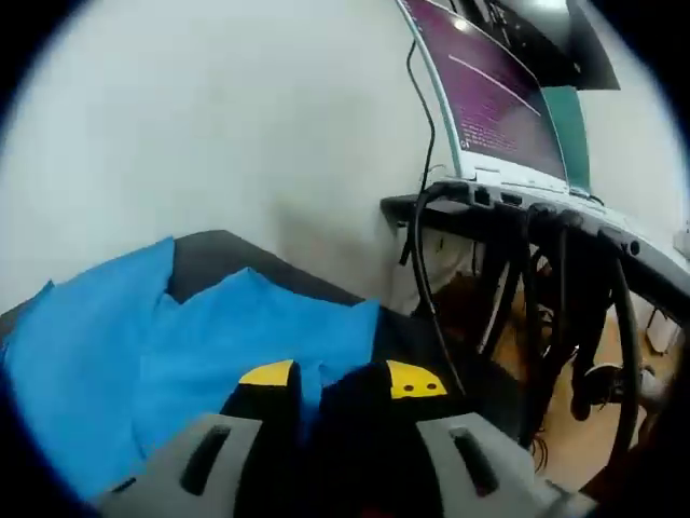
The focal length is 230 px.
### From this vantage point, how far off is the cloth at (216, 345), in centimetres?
Roughly 13.3 cm.

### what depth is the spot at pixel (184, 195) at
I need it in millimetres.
494 mm.

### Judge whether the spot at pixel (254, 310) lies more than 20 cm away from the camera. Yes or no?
no

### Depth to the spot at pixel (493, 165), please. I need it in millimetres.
About 145 mm from the camera.

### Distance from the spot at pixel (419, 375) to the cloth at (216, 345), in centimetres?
13.1 cm

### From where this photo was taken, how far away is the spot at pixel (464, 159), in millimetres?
I'd estimate 135 mm.

